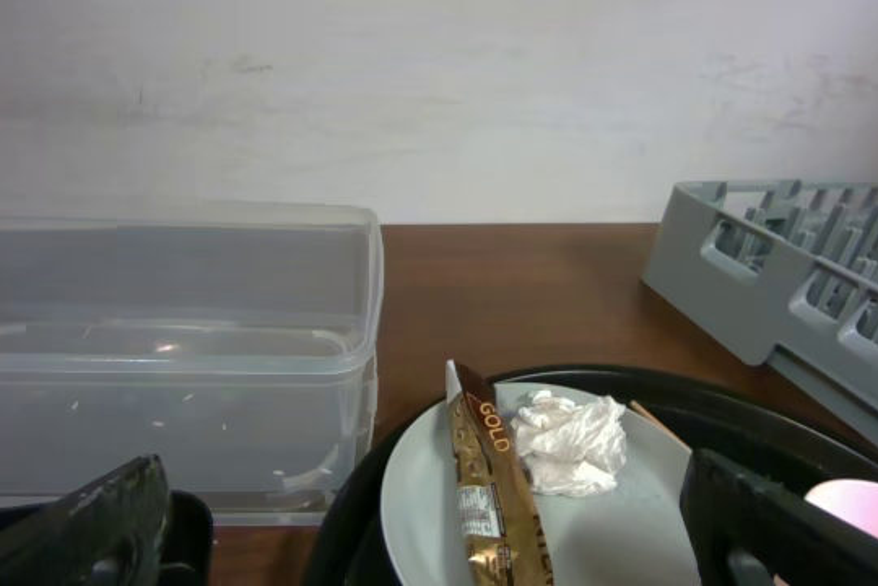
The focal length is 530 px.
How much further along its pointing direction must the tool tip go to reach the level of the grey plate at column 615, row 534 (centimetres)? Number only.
12.4
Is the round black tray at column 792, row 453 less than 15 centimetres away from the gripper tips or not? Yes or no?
no
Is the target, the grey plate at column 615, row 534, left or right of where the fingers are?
right
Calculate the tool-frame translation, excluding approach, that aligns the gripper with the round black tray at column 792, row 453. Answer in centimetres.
23.7 to the right; 17.1 down
